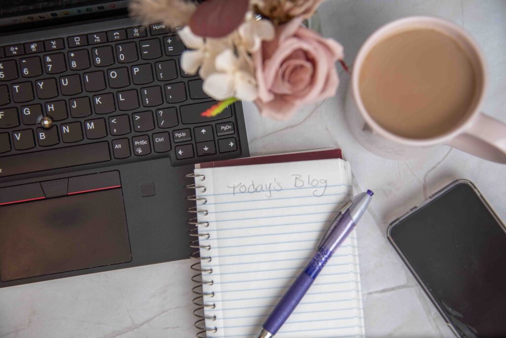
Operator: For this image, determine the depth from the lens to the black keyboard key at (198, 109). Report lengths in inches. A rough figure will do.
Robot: 18
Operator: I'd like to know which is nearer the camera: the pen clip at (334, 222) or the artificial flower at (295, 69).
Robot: artificial flower
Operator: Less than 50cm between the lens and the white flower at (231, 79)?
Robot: Yes
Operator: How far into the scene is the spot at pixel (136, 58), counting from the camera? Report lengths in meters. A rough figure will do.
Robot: 0.45
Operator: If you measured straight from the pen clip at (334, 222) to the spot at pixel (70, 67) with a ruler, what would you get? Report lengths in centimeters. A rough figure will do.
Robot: 25
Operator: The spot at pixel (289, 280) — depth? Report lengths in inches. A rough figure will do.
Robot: 17
